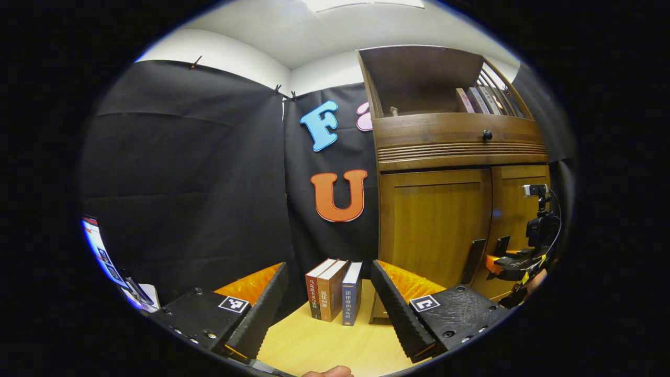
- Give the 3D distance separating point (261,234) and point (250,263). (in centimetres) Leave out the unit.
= 17
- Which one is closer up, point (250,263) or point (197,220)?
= point (197,220)
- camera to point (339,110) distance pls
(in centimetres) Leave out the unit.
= 90
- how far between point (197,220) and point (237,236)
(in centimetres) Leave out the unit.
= 21
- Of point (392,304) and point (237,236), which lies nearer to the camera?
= point (392,304)
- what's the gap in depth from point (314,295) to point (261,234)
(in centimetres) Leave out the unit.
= 32
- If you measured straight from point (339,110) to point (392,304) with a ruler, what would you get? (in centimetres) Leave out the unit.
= 103
